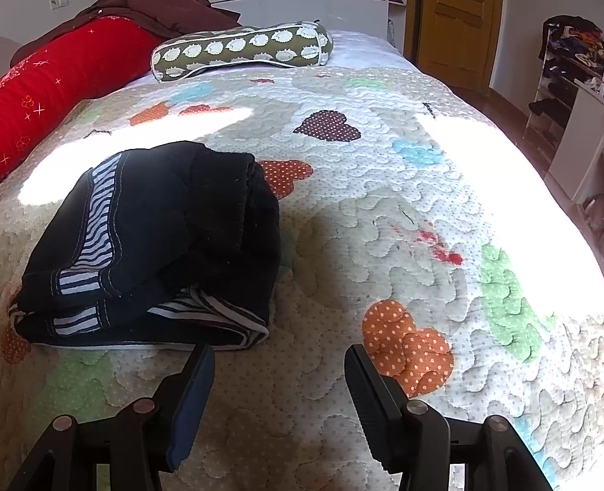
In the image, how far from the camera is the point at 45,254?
0.481ft

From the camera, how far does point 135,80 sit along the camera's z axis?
66.9cm

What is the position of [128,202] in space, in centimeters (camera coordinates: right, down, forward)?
(-9.9, -2.7, 14.7)

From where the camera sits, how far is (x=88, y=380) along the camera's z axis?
12.5cm

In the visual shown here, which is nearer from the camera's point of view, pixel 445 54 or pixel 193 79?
pixel 193 79

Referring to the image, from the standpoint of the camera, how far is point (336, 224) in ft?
0.677

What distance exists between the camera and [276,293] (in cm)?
16.9

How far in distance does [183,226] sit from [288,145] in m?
0.186

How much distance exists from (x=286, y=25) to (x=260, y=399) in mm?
649

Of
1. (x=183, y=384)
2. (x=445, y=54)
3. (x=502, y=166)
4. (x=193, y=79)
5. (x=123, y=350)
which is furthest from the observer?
(x=445, y=54)

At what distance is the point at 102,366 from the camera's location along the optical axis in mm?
133

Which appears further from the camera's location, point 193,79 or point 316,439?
point 193,79

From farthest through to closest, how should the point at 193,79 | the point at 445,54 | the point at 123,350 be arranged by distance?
the point at 445,54, the point at 193,79, the point at 123,350

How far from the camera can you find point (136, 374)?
133 millimetres

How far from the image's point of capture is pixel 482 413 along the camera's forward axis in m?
0.115

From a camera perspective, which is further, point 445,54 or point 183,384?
point 445,54

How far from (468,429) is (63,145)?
623mm

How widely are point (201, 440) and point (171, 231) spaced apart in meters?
0.105

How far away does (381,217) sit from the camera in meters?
0.211

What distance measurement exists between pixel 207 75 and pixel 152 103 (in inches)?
6.16

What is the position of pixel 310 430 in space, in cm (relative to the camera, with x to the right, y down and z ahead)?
(0.6, 8.5, 11.6)

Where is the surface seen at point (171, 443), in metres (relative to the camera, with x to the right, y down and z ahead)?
(-0.034, 0.051, 0.058)

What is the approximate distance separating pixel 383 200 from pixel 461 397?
6.06 inches
